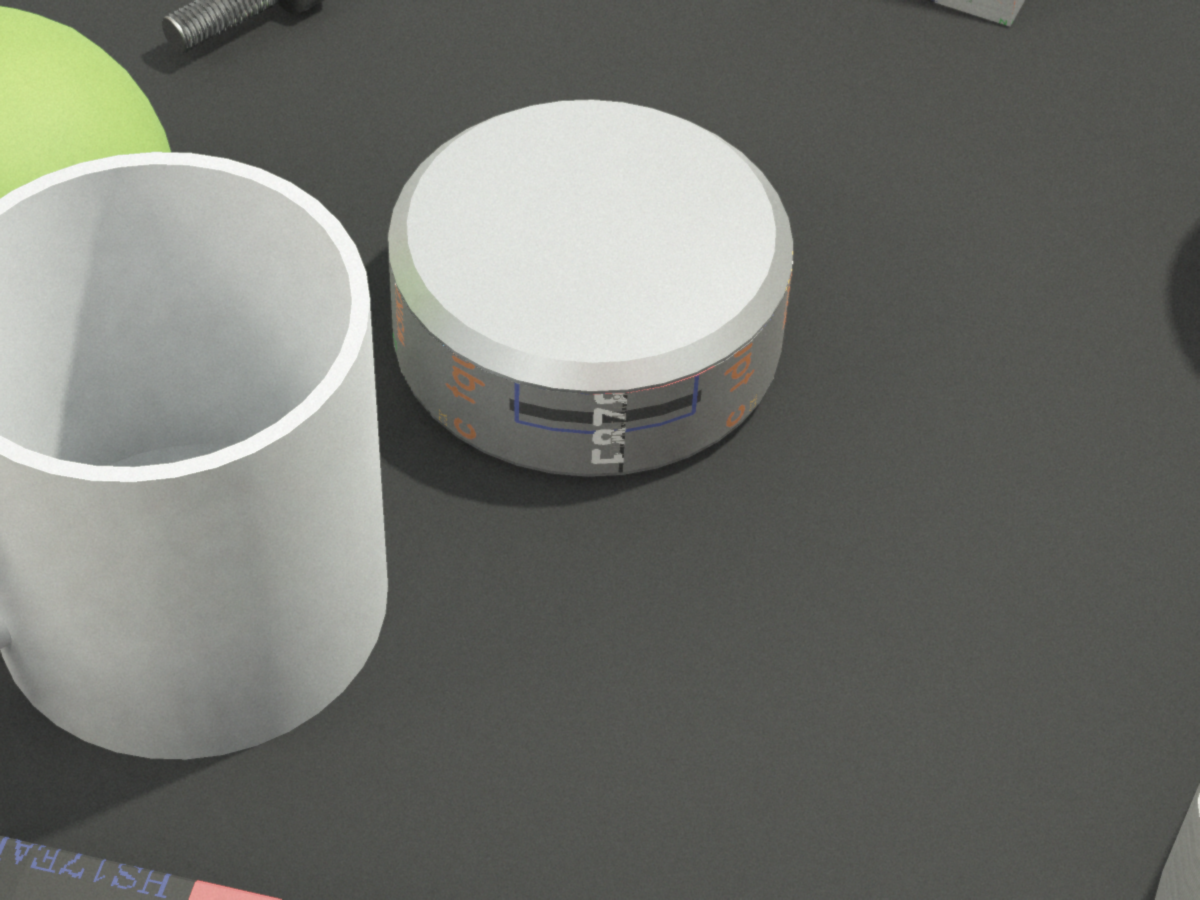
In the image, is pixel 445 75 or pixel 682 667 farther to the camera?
pixel 445 75

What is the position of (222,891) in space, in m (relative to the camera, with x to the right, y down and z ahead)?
(-0.062, 0.073, 0.395)

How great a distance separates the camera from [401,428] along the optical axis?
19.99 inches

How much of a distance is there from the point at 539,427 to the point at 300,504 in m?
0.08

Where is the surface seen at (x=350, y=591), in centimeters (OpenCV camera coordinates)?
(-4.7, 2.6, 44.7)

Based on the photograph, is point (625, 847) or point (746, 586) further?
point (746, 586)

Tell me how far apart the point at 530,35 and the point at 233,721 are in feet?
0.71

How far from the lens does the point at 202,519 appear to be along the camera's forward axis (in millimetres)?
400

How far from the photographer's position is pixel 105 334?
1.530 ft

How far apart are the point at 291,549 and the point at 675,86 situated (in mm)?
205

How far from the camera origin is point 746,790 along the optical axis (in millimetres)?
453

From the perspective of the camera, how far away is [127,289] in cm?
46.0

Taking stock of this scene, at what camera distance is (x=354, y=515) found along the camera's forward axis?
434 millimetres

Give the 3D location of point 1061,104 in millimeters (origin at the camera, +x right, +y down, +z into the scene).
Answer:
(112, -84, 580)

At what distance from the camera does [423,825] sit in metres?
0.45

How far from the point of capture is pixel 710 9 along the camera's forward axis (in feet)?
1.96

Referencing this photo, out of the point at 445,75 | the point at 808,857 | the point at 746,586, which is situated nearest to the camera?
the point at 808,857

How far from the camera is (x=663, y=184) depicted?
1.665ft

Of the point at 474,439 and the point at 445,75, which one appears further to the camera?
the point at 445,75

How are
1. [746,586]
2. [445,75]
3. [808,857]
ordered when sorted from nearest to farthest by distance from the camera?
[808,857] → [746,586] → [445,75]

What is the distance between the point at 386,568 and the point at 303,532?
0.06 meters

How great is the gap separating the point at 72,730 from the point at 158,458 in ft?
0.22

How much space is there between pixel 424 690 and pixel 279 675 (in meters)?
0.03
